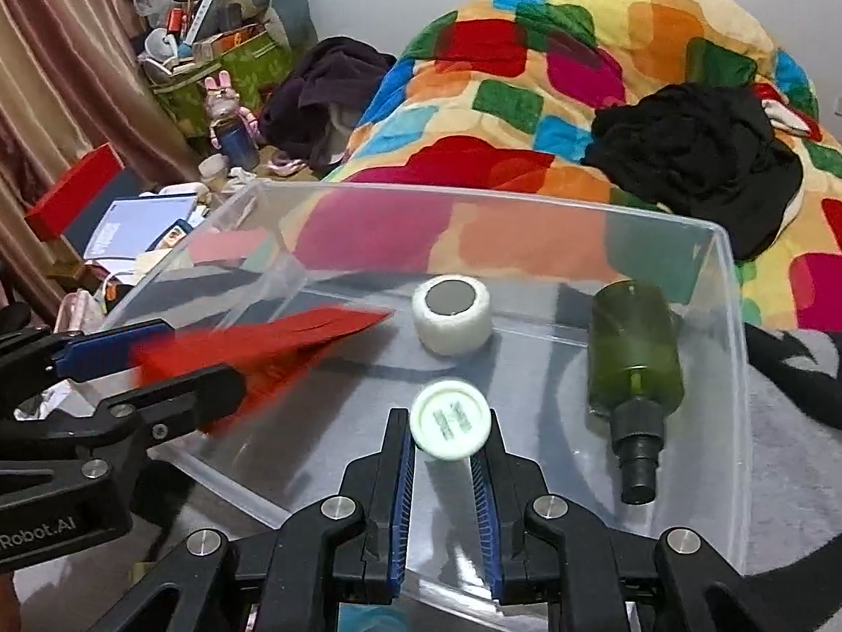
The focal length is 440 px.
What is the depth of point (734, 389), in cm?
10.1
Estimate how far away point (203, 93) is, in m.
1.394
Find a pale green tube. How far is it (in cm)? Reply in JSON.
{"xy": [450, 418], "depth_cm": 10.1}
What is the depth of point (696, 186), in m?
0.446
